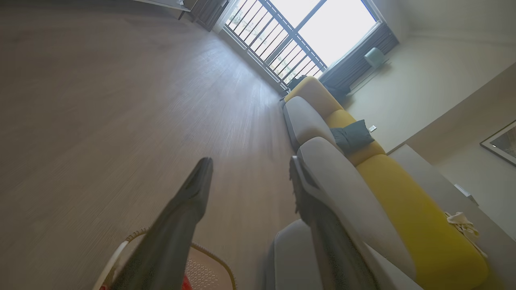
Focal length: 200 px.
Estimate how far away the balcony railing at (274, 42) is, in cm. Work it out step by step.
Actual span: about 77.6 cm
Edges: (256, 60), (292, 26)
Span in pixels = sqrt((292 - 256)^2 + (60 - 26)^2) = 50 px
Distance = focal length * actual span / span in pixels = 200 * 77.6 / 50 = 310.4 cm
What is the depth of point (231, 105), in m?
1.624
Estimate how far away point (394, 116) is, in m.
2.331
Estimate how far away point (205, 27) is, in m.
2.800
